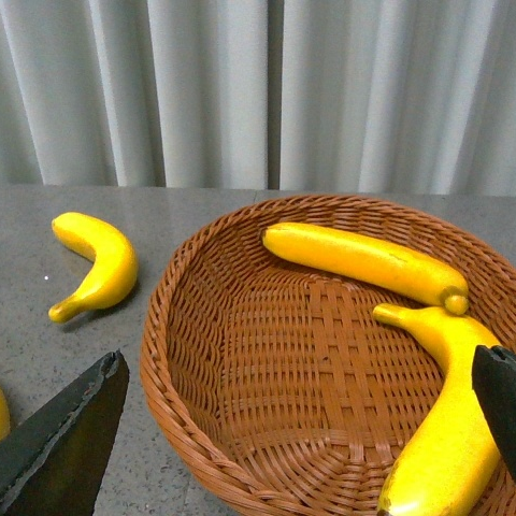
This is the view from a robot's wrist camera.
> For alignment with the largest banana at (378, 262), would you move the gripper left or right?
Right, judging by the image.
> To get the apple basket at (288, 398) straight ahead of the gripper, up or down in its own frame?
For pointing at the apple basket at (288, 398), the required vertical shift in the end effector's frame is down.
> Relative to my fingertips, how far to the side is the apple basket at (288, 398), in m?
Close to 0.016 m to the right.
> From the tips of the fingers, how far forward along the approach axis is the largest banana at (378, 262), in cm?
Around 23.8 cm forward.
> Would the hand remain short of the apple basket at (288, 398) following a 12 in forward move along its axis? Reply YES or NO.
NO
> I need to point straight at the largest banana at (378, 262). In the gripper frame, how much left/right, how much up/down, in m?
Go 0.098 m to the right and 0.111 m down.
